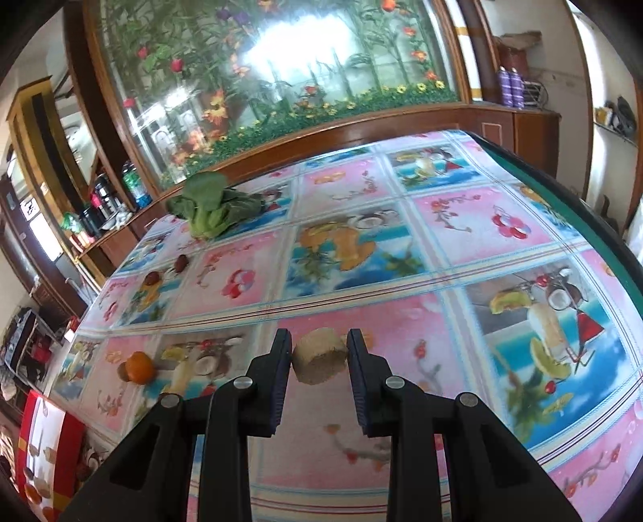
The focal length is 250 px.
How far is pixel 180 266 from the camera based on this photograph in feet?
1.03

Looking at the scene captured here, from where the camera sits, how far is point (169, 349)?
0.670 feet

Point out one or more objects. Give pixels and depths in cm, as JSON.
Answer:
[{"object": "table", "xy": [461, 224], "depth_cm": 21.2}, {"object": "tan chunk", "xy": [320, 355], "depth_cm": 10.7}]

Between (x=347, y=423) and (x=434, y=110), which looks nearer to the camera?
(x=347, y=423)

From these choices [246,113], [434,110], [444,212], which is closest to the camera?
[444,212]

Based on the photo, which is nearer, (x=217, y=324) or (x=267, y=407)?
(x=267, y=407)

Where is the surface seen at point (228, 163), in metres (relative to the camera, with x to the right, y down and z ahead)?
(-0.437, -0.523, 1.061)

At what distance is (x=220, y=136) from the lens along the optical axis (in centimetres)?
104.0

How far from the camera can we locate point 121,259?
1254 millimetres

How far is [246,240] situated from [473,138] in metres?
0.42

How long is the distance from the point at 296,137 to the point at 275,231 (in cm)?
88.3

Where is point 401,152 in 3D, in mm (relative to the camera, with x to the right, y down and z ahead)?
(136, -197, 359)

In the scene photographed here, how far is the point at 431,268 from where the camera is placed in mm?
185

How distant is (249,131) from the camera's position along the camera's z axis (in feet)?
3.45

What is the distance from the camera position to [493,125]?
2.666 feet

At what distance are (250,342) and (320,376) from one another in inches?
3.54

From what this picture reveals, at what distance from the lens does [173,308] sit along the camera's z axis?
254 millimetres

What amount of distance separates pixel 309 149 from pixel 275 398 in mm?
1126
